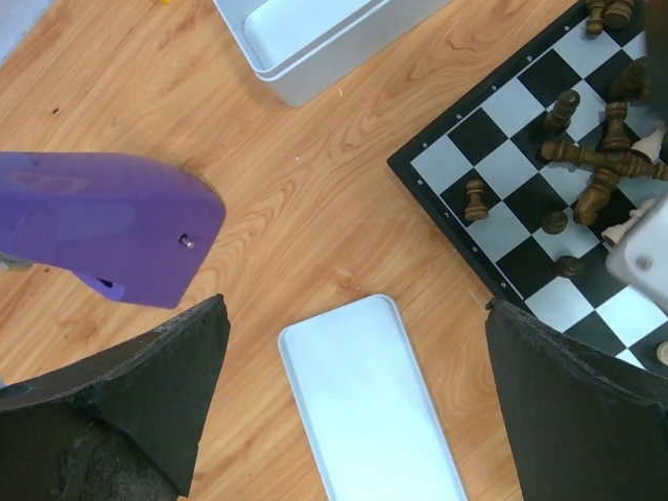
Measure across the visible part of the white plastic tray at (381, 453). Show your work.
Physical size ~ 10.2 cm
Edges: (308, 438), (428, 394)
Size in the image = sqrt((428 - 308)**2 + (438 - 394)**2) = 128 px
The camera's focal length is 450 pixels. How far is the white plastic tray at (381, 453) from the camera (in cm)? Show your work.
Distance from the camera = focal length * physical size / size in the image = 450 * 10.2 / 128 = 35.9 cm
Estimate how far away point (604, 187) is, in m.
0.291
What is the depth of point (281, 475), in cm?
36.4
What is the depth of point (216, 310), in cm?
13.6
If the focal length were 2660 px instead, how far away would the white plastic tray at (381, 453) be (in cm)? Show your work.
Distance from the camera = focal length * physical size / size in the image = 2660 * 10.2 / 128 = 212.0 cm
